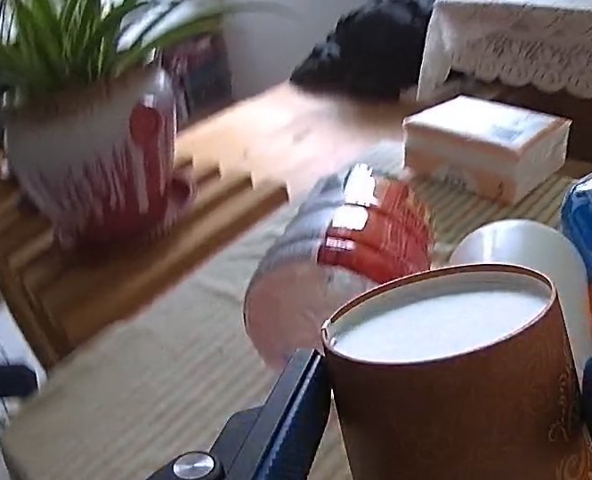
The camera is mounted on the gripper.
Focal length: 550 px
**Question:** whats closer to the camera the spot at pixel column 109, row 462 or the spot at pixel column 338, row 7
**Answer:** spot at pixel column 109, row 462

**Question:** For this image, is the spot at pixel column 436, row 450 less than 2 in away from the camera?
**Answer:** No.

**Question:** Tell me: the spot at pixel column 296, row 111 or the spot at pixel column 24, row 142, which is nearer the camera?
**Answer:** spot at pixel column 24, row 142

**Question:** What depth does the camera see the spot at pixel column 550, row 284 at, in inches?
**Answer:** 4.1

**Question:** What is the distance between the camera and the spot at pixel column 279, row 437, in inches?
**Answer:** 3.6

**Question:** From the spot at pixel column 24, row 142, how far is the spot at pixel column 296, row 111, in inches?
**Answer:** 46.0

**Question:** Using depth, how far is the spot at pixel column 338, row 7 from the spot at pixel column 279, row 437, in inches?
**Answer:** 87.1

